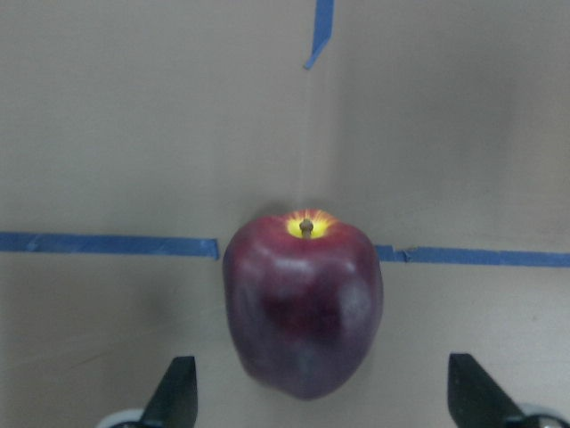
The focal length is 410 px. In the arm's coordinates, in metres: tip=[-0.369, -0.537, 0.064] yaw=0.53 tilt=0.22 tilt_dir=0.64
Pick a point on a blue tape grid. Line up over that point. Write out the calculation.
Blue tape grid: at (12, 241)
Going straight down, the gripper lands at: (310, 350)
Gap right in the image ≈ -0.132 m
Gap up in the image ≈ 0.046 m
Image right, in the arm's axes = (cos(yaw), sin(yaw)) = (cos(0.53), sin(0.53)) = (0.863, 0.506)
Image up, in the arm's axes = (-sin(yaw), cos(yaw)) = (-0.506, 0.863)
Move = gap right · image right + gap up · image up = -0.132 · (0.863, 0.506) + 0.046 · (-0.506, 0.863) = (-0.137, -0.027) m
Goal = tip + move = (-0.369, -0.537) + (-0.137, -0.027) = (-0.506, -0.564) m
Length of the move = √((-0.137)² + (-0.027)²) = 0.140 m
Lined up before moving (within 0.02 m)? 0.140 ≥ 0.02, so no
